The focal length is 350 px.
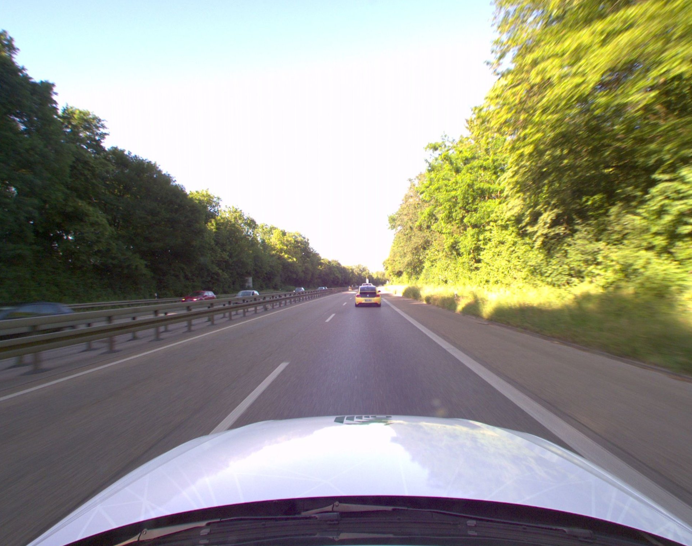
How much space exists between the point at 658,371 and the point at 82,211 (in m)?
34.6

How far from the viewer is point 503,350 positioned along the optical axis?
7745mm

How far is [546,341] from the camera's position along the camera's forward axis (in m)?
8.93

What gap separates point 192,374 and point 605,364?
24.5 feet

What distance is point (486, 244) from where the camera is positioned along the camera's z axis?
25059 mm

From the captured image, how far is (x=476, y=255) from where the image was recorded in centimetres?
2534

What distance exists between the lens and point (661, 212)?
9924 mm

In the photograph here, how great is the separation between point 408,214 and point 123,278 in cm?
3639

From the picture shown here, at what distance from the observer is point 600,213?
15140 millimetres

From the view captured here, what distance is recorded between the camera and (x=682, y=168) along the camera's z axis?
8.39 metres

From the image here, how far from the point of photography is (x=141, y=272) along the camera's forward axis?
33229 millimetres

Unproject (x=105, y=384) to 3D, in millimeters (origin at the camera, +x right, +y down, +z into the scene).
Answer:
(-3816, 1759, 5704)

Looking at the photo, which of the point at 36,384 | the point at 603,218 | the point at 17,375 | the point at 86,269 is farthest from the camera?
the point at 86,269

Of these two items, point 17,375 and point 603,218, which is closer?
point 17,375

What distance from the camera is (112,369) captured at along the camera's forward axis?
6732mm

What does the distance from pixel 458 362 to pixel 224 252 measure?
180 feet

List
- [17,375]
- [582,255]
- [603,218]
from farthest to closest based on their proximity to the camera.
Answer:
[582,255] → [603,218] → [17,375]

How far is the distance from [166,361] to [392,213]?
5927 cm

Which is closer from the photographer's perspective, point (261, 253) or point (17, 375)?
point (17, 375)

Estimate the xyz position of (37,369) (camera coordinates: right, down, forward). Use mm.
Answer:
(-6495, 2027, 7619)

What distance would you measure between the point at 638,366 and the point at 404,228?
155ft

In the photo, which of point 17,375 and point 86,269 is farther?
point 86,269

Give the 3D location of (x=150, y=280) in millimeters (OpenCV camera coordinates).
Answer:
(-21289, 923, 39269)
